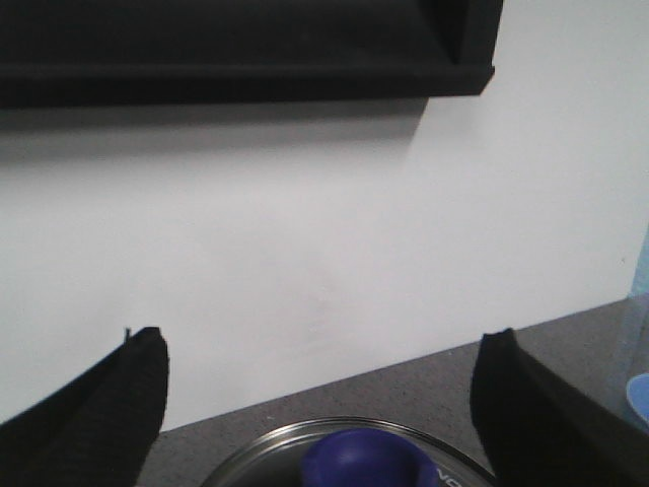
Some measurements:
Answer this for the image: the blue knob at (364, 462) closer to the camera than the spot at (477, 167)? Yes.
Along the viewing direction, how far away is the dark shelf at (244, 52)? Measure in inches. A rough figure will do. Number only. 12
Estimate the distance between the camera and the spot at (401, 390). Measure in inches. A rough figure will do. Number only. 20
